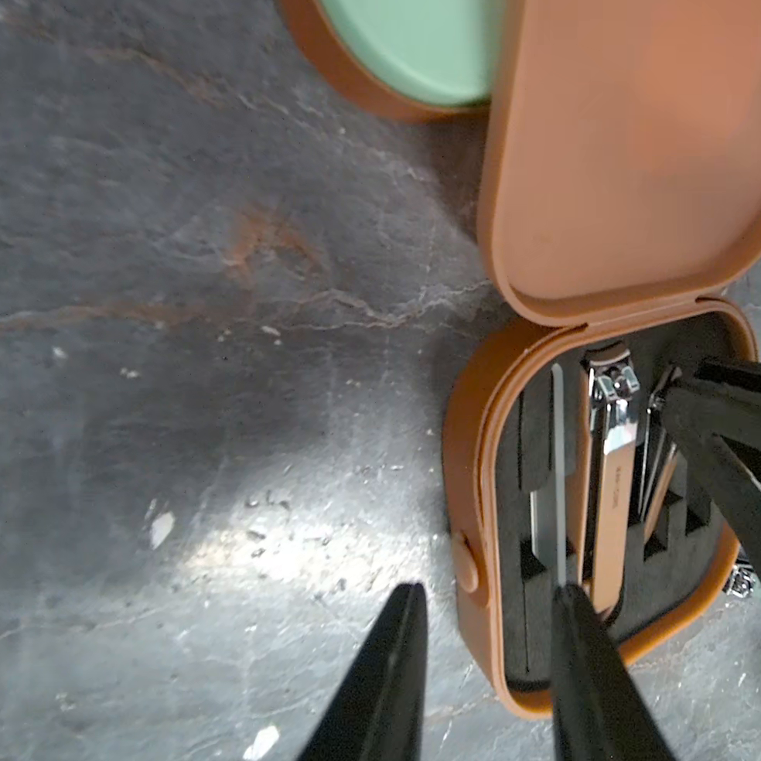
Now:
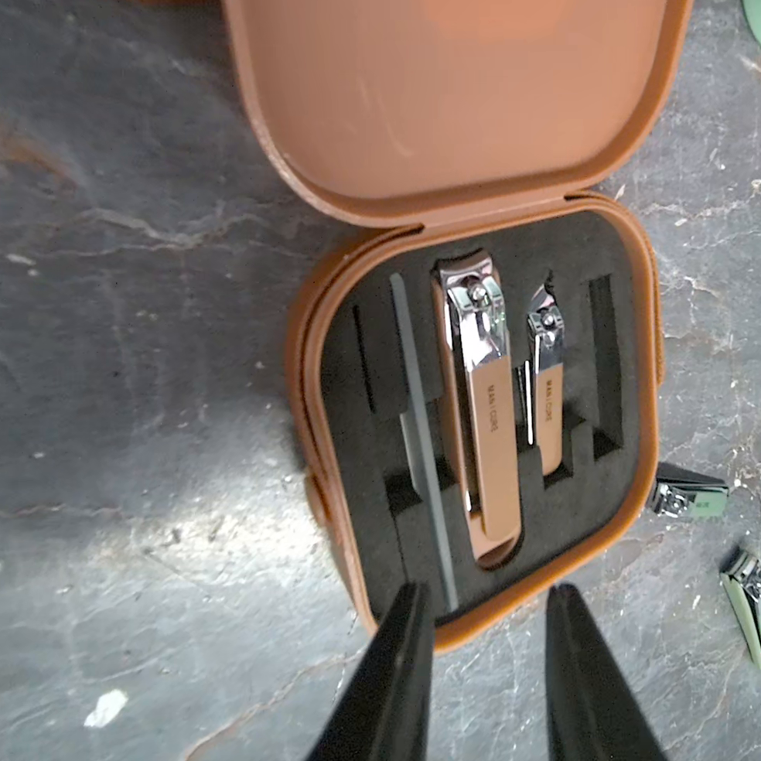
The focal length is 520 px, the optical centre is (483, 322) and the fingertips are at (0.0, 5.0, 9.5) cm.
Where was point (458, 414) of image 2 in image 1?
[587, 490]
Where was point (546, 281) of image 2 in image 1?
[669, 373]
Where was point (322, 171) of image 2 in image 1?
[521, 275]
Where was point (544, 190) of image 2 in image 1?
[682, 293]
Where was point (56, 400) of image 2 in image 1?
[275, 455]
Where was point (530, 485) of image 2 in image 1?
[633, 557]
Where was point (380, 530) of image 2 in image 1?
[512, 595]
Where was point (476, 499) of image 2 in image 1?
[589, 568]
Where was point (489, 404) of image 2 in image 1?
[614, 483]
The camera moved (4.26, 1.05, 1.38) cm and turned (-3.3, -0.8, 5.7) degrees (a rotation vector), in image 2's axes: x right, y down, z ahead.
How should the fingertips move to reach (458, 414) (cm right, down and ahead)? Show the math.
In image 1: (587, 490)
Lens distortion: small
Without the rotation = (587, 490) rotated by (3.3, 0.8, -5.7) degrees = (607, 447)
Disparity in x = 607 − 458 = 149 px
Pixels from centre = 607 − 483 = 124 px
Depth = (focal length × move right − pixels from centre × move ahead) ÷ disparity = (520 × 4.26 − 124 × 1.38) ÷ 149 = (2215.2 − 171.12) ÷ 149 = 2044.08 ÷ 149 = 13.7 cm
Right of the camera = (x − centre x) × depth ÷ focal length = (458 − 483) × 13.7 ÷ 520 = -0.7 cm
Down from the camera = (y − centre y) × depth ÷ focal length = (414 − 322) × 13.7 ÷ 520 = 2.4 cm
From the fingertips = (right, down, depth) − fingertips = (-0.7, 2.4, 13.7) − (0.0, 5.0, 9.5) = (-0.7, -2.6, 4.2) cm
Is that point where the fingertips would close? no
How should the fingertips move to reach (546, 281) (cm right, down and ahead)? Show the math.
In image 1: (669, 373)
Lens distortion: small
Without the rotation = (669, 373) rotated by (3.3, 0.8, -5.7) degrees = (679, 324)
Disparity in x = 679 − 546 = 133 px
Pixels from centre = 679 − 483 = 196 px
Depth = (focal length × move right − pixels from centre × move ahead) ÷ disparity = (520 × 4.26 − 196 × 1.38) ÷ 133 = (2215.2 − 270.48) ÷ 133 = 1944.72 ÷ 133 = 14.6 cm
Right of the camera = (x − centre x) × depth ÷ focal length = (546 − 483) × 14.6 ÷ 520 = 1.8 cm
Down from the camera = (y − centre y) × depth ÷ focal length = (281 − 322) × 14.6 ÷ 520 = -1.2 cm
From the fingertips = (right, down, depth) − fingertips = (1.8, -1.2, 14.6) − (0.0, 5.0, 9.5) = (1.8, -6.2, 5.1) cm
Is that point where the fingertips would close? no
